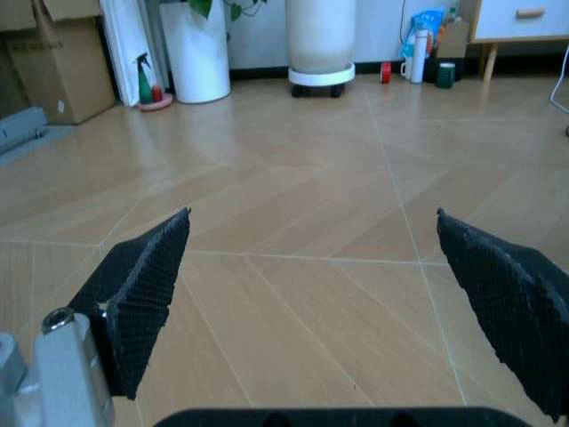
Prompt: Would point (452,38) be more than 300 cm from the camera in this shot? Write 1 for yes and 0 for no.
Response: 0

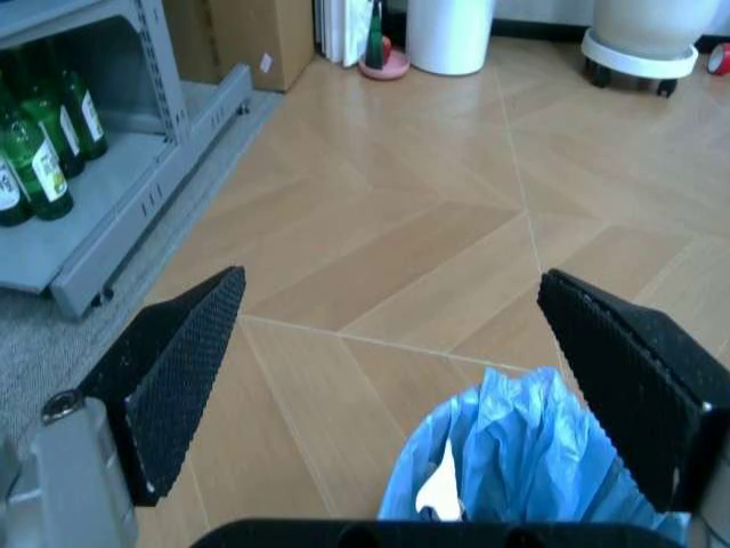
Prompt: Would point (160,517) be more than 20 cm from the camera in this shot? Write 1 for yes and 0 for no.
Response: 1

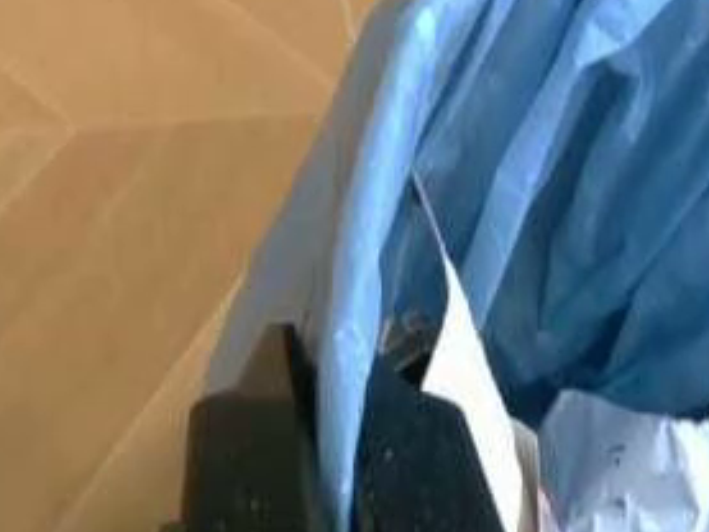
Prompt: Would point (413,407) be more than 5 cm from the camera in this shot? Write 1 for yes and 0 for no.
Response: 1

